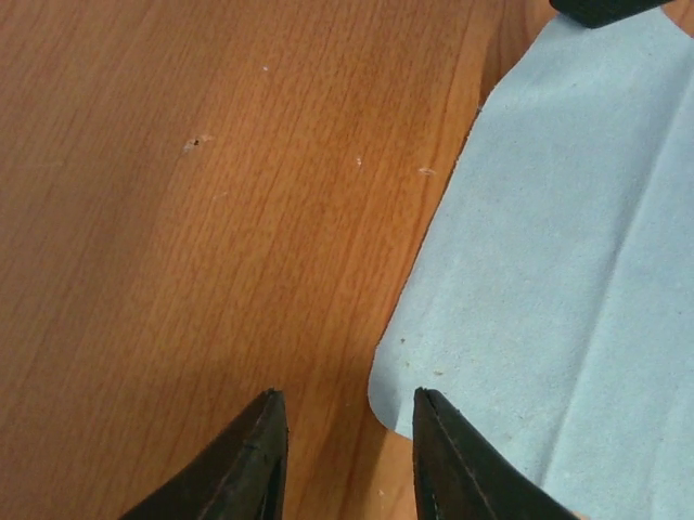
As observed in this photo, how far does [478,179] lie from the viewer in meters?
0.119

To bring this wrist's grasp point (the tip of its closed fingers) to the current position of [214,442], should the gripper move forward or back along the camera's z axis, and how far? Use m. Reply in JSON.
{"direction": "back", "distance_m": 0.026}

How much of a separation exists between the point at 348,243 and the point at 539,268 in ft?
0.172

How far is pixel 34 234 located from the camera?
11.5 centimetres

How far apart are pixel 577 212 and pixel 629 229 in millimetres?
15

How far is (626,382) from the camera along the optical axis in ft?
0.363

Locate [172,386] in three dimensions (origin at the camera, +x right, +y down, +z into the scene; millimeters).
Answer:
(-44, 32, 109)

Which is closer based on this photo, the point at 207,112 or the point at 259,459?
the point at 259,459

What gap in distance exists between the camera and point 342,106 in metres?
0.122

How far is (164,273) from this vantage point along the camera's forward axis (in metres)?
0.114

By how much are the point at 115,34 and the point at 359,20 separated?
2.87 inches

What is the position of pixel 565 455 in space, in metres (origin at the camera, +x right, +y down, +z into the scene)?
(0.057, 0.050, 0.108)

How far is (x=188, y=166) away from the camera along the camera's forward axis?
4.67 inches

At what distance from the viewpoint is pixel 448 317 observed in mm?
113

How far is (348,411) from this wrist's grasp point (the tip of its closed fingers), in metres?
0.014

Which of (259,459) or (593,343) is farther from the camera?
(593,343)

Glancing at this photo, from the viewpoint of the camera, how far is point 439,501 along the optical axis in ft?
0.262

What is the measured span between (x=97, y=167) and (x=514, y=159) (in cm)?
11.8

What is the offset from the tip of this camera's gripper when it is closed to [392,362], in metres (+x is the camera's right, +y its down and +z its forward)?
(0.011, -0.008, 0.016)

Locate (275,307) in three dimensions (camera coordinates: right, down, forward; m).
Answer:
(-0.018, 0.012, 0.113)

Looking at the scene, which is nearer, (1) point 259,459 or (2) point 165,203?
(1) point 259,459

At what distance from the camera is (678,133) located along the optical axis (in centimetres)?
12.2

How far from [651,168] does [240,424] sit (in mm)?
128

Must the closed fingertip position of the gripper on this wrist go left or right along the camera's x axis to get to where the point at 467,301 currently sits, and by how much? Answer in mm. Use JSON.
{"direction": "right", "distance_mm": 32}

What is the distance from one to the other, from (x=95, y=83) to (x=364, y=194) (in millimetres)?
85
